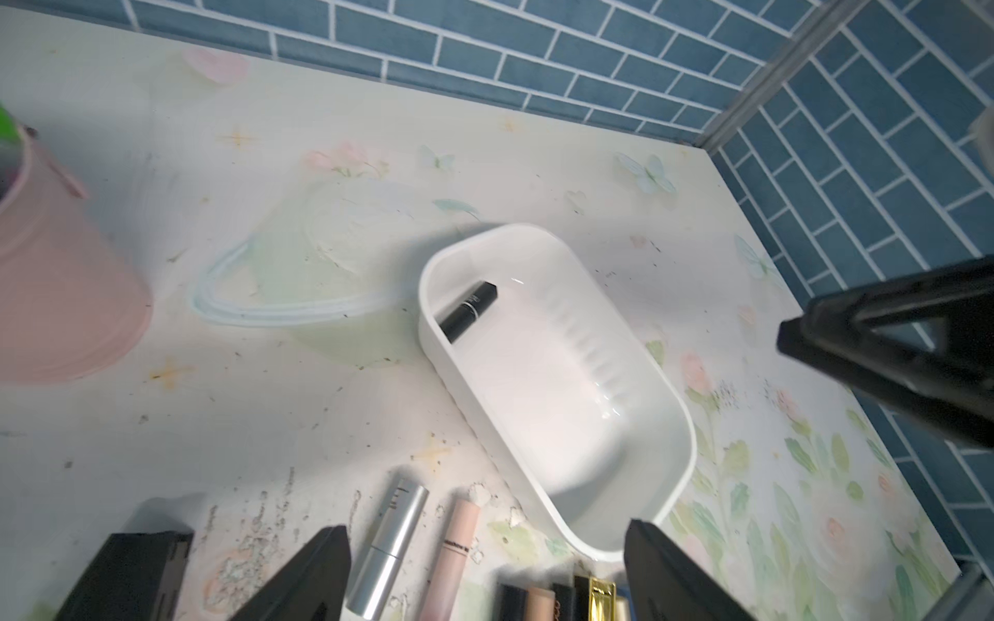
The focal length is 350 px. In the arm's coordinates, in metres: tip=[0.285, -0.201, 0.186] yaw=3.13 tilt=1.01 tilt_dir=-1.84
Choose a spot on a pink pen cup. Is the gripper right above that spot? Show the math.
Pink pen cup: pixel (74, 296)
Going straight down, the gripper lands at: (392, 530)
Gap right in the picture ≈ -0.184 m
Gap up in the picture ≈ 0.103 m
Picture right, in the arm's axes = (cos(yaw), sin(yaw)) = (cos(3.13), sin(3.13)) = (-1.000, 0.012)
Picture up, in the arm's axes = (-sin(yaw), cos(yaw)) = (-0.012, -1.000)
Move = gap right * picture right + gap up * picture up = -0.184 * (-1.000, 0.012) + 0.103 * (-0.012, -1.000) = (0.183, -0.105) m
Target = tip + move = (0.285, -0.201) + (0.183, -0.105) = (0.468, -0.306) m
Distance to move = sqrt(0.183^2 + (-0.105)^2) = 0.211 m
Lined up (within 0.02 m)? 0.211 >= 0.02, so no
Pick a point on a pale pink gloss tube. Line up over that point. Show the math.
Pale pink gloss tube: pixel (440, 598)
Going straight down, the gripper lands at: (392, 530)
Gap right in the picture ≈ 0.038 m
Gap up in the picture ≈ -0.039 m
Picture right, in the arm's axes = (cos(yaw), sin(yaw)) = (cos(3.13), sin(3.13)) = (-1.000, 0.012)
Picture up, in the arm's axes = (-sin(yaw), cos(yaw)) = (-0.012, -1.000)
Move = gap right * picture right + gap up * picture up = 0.038 * (-1.000, 0.012) + (-0.039) * (-0.012, -1.000) = (-0.038, 0.039) m
Target = tip + move = (0.285, -0.201) + (-0.038, 0.039) = (0.247, -0.162) m
Distance to move = sqrt((-0.038)^2 + 0.039^2) = 0.054 m
Lined up to begin with (within 0.02 m)? 0.054 >= 0.02, so no
